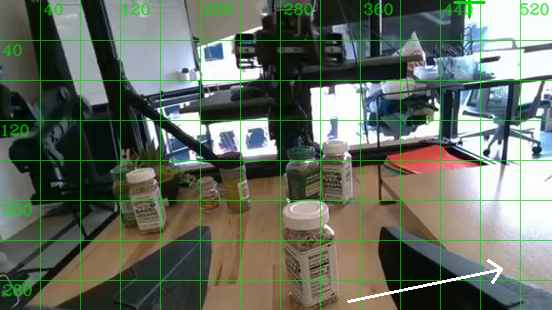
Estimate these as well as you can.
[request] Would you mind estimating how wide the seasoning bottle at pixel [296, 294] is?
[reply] 51 mm
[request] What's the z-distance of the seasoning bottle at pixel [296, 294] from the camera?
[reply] 347 mm
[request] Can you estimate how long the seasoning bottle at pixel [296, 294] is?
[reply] 114 mm
